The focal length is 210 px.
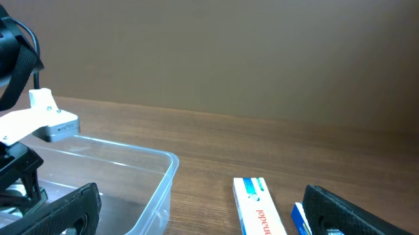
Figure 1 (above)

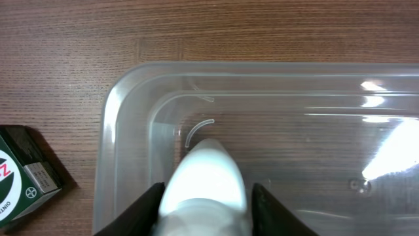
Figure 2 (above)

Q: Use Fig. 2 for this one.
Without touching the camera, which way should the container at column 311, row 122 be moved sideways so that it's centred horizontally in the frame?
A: left
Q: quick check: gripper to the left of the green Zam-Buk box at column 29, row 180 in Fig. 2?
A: no
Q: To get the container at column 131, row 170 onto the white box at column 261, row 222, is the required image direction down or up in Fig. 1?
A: down
